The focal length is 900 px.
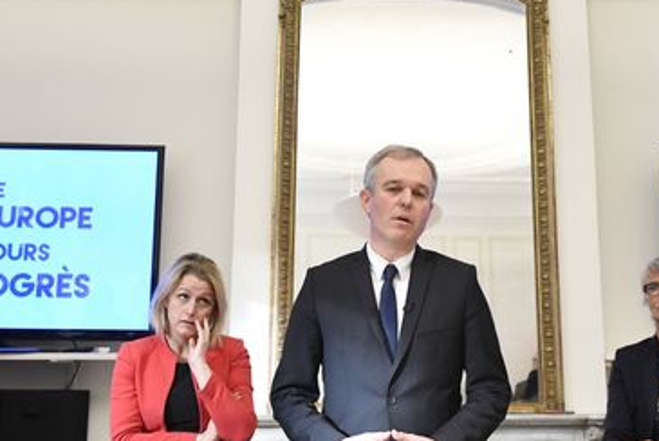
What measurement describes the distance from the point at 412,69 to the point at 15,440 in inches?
84.8

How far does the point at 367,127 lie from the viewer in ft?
12.5

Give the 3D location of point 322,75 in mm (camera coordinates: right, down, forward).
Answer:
(-30, -625, 3861)

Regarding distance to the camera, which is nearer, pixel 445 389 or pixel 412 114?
pixel 445 389

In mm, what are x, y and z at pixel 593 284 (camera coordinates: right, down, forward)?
(1081, 265, 3626)

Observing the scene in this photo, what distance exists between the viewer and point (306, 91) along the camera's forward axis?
3841 mm

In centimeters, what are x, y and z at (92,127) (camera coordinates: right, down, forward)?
(-107, -43, 420)

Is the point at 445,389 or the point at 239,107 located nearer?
the point at 445,389

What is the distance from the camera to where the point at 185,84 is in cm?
420

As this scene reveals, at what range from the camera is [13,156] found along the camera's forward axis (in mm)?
3866

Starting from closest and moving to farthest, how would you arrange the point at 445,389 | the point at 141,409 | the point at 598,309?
the point at 445,389 → the point at 141,409 → the point at 598,309

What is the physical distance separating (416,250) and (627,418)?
1062 millimetres

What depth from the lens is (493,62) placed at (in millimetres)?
3841

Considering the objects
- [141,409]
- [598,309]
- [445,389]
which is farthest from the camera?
[598,309]

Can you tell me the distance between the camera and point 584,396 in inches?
139

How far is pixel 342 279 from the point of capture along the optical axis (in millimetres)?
1840

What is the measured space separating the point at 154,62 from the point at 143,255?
99cm

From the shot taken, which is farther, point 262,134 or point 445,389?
point 262,134

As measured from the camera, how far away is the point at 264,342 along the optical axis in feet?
11.9

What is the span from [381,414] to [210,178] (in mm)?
2546

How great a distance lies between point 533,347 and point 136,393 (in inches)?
67.4

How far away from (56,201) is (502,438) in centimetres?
204

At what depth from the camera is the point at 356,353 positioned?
69.0 inches
